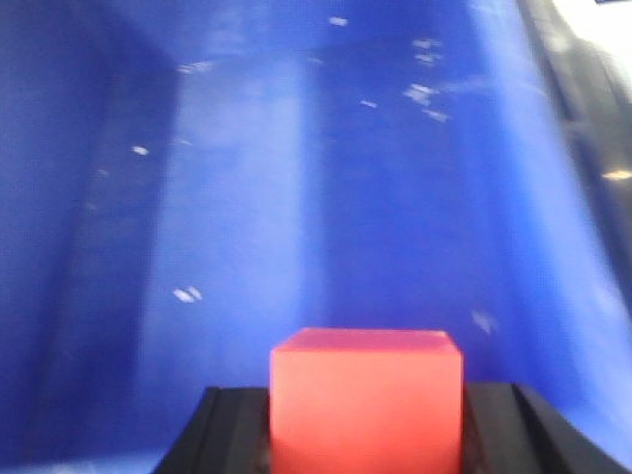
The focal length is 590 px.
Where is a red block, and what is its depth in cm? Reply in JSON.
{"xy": [365, 410], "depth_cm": 10.3}
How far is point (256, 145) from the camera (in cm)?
51.9
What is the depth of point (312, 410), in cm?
10.3
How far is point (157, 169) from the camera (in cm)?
51.3
